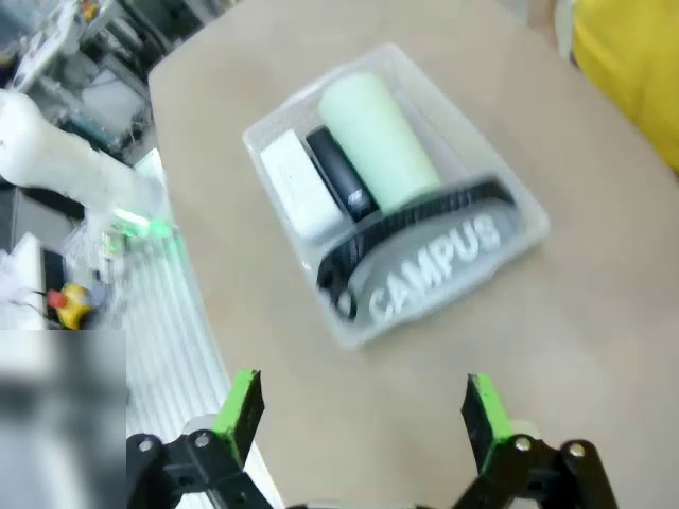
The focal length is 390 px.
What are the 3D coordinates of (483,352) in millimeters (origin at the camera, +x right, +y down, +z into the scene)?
(140, 80, 338)

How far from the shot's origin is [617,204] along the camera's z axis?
30.5 cm

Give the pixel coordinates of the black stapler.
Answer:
(337, 175)

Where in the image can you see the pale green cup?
(377, 139)

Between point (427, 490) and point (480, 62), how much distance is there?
490 mm

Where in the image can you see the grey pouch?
(440, 266)

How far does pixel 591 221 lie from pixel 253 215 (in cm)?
41.7

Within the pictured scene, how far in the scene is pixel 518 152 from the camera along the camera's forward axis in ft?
1.202

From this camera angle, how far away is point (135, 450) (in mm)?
84

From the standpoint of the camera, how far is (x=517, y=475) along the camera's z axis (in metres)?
0.078

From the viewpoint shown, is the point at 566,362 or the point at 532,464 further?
the point at 566,362

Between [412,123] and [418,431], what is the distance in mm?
340

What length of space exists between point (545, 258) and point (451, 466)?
0.716 feet

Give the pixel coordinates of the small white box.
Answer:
[295, 186]

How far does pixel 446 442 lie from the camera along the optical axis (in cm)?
33.4

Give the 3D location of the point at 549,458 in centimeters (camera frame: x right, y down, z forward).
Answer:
(5.7, 5.1, 8.3)

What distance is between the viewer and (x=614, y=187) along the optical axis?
0.309 m

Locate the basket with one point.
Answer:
(520, 227)

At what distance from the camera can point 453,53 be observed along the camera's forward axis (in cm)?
43.1

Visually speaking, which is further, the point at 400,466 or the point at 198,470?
the point at 400,466

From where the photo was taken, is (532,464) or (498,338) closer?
(532,464)

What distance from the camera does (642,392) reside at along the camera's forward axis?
25.4cm
